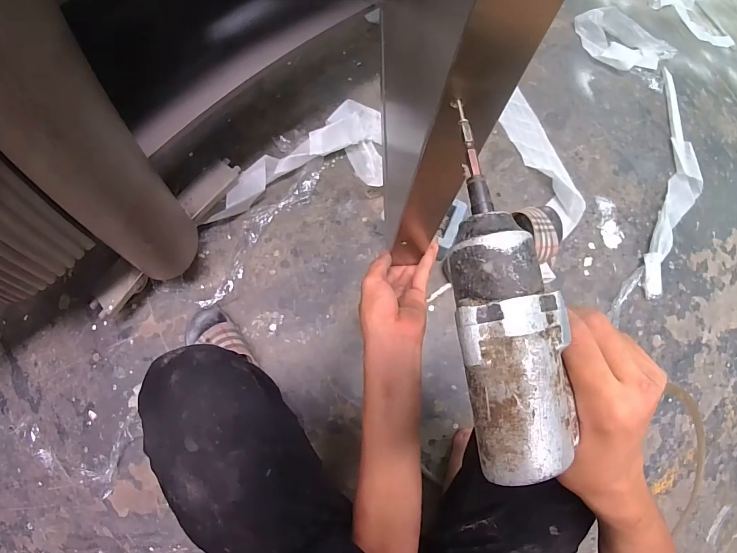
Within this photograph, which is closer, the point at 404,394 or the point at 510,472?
the point at 510,472

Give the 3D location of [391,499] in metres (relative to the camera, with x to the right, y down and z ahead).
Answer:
(0.016, 0.211, 0.356)

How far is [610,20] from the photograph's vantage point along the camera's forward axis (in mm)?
927

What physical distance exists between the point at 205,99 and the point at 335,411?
0.531 metres

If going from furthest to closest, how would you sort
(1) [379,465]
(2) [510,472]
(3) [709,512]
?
1. (3) [709,512]
2. (1) [379,465]
3. (2) [510,472]

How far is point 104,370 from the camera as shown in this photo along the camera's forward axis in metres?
0.669

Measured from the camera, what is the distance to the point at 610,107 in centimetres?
91.8

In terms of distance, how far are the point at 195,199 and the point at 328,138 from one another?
0.273 metres

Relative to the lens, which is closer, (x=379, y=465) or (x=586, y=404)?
(x=586, y=404)

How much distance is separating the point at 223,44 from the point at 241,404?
561 millimetres

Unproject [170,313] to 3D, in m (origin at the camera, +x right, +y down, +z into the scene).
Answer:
(-0.361, 0.065, 0.697)

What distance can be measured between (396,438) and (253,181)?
0.533 m

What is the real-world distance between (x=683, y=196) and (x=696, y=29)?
1.085 metres

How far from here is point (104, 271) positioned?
695mm

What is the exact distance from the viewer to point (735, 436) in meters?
0.682

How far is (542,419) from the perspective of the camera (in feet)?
0.531

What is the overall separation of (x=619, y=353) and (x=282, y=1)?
0.749 metres

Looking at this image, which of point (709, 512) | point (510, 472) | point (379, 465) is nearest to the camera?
point (510, 472)

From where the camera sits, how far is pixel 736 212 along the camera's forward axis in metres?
0.877

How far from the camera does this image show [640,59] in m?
0.951

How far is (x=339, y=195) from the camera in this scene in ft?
2.560

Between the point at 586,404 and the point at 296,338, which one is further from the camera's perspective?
the point at 296,338

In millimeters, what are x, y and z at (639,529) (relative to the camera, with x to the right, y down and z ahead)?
(192, 190, 219)
